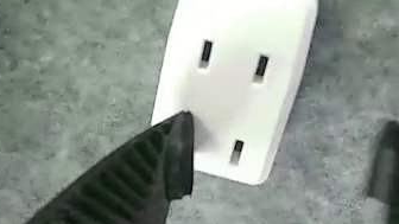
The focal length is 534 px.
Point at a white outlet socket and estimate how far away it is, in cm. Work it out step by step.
Pixel: (234, 66)
Endpoints: (168, 34), (304, 69)
Span in pixels = √((304 - 168)² + (69 - 34)²) = 140 px
Actual span ≈ 3.2 cm
Depth = focal length · actual span / span in pixels = 534 · 3.2 / 140 = 12.2 cm
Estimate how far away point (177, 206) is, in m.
0.156
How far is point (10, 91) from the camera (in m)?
0.141
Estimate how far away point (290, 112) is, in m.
0.142
